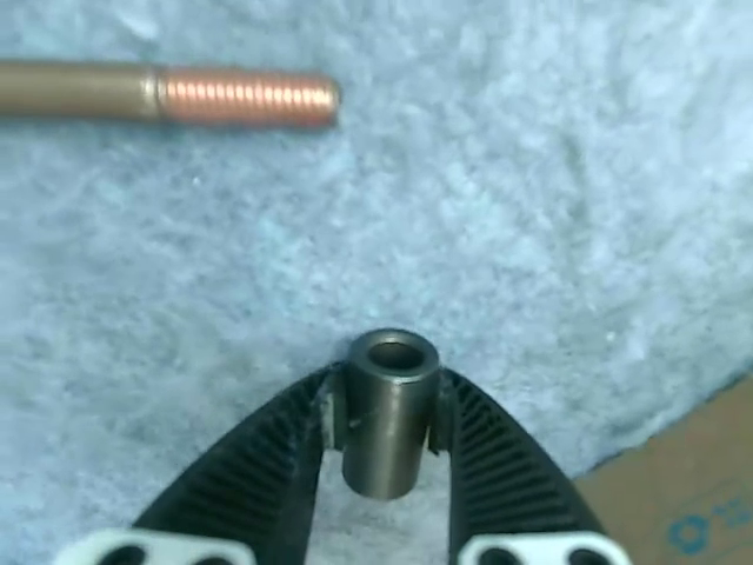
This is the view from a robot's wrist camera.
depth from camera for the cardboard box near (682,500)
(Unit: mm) 106 mm
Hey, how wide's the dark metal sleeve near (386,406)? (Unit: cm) 1.7 cm
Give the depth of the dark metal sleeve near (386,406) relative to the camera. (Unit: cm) 10.3 cm
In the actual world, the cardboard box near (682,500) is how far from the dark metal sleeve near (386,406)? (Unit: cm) 6.2 cm
